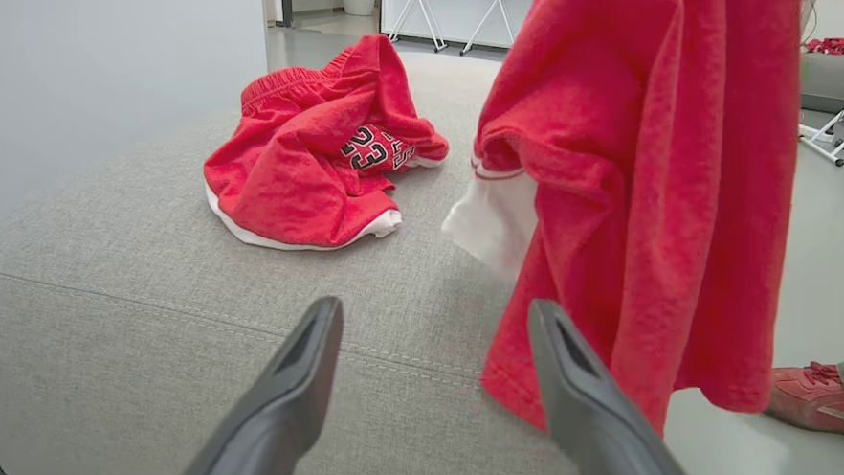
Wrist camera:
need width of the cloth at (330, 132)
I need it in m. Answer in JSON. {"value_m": 0.17}
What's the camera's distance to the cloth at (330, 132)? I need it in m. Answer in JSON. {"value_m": 0.33}
